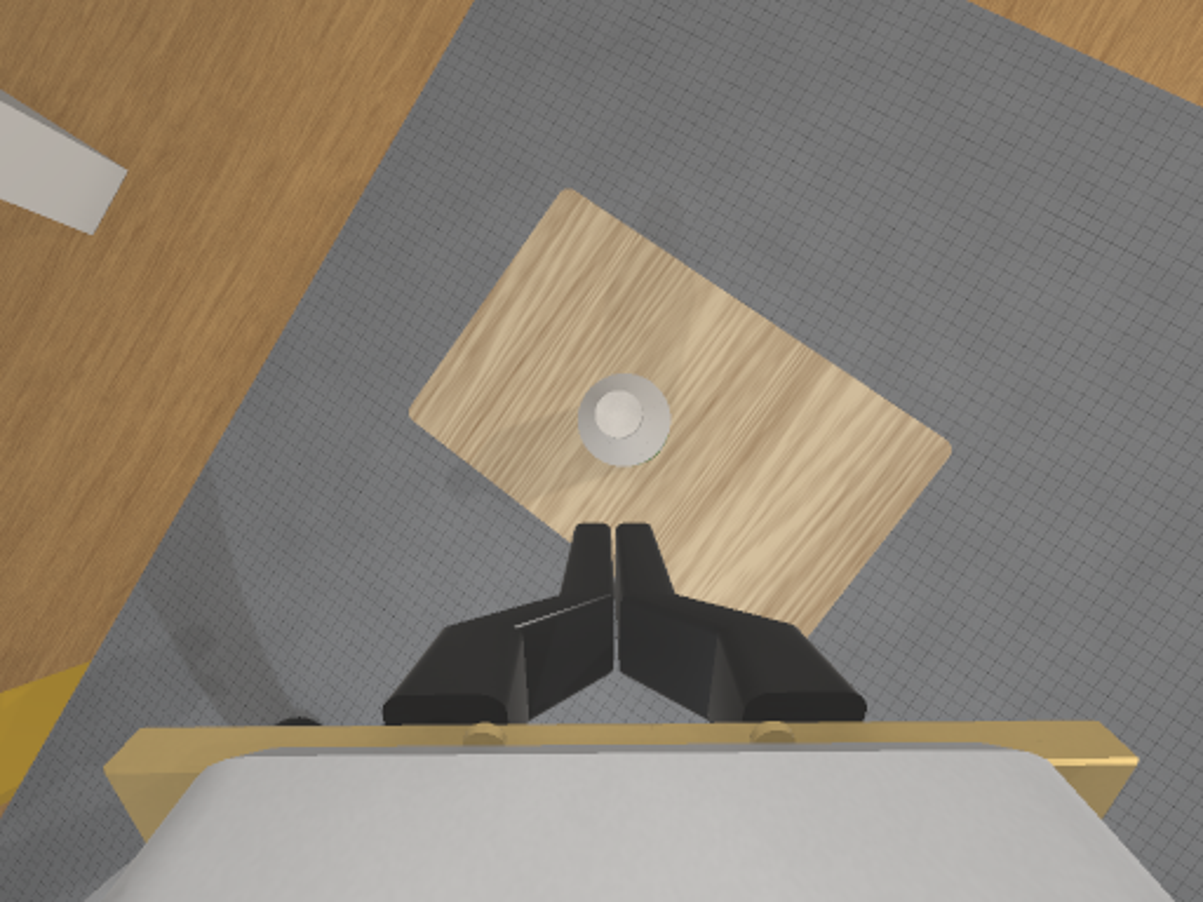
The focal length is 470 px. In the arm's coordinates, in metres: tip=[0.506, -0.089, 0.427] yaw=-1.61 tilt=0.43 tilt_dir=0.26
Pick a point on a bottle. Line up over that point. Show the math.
Bottle: at (623, 419)
Where the gripper would land: (647, 485)
Error right in the image ~ -0.012 m
Error up in the image ~ 0.050 m
Image right, in the arm's axes = (cos(yaw), sin(yaw)) = (cos(-1.61), sin(-1.61)) = (-0.039, -0.999)
Image up, in the arm's axes = (-sin(yaw), cos(yaw)) = (0.999, -0.039)
Move = error right * image right + error up * image up = -0.012 * (-0.039, -0.999) + 0.050 * (0.999, -0.039) = (0.050, 0.010) m
New position = tip + move = (0.506, -0.089) + (0.050, 0.010) = (0.556, -0.079) m
Distance to move = sqrt(0.050**2 + 0.010**2) = 0.051 m
Lined up before moving (within 0.02 m)? 0.051 >= 0.02, so no
